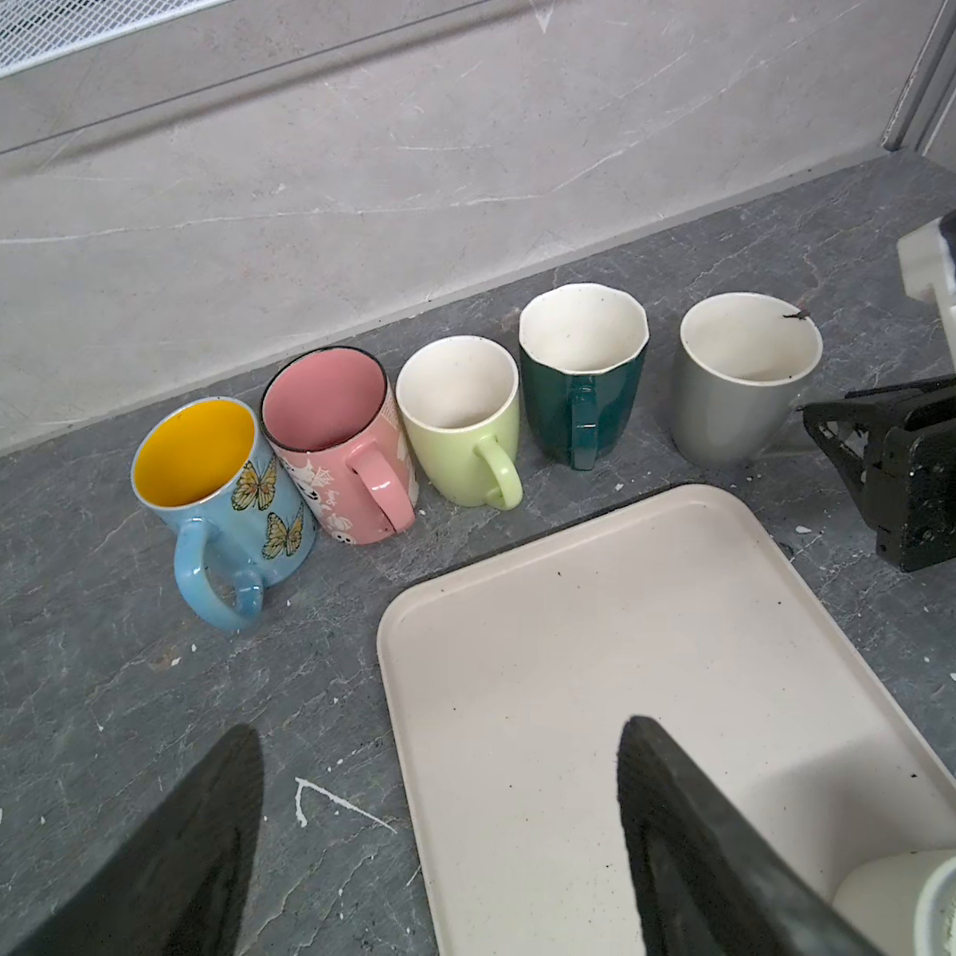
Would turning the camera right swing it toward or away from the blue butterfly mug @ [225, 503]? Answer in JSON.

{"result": "away from"}

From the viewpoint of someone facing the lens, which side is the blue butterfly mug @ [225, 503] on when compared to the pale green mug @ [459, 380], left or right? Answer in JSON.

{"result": "right"}

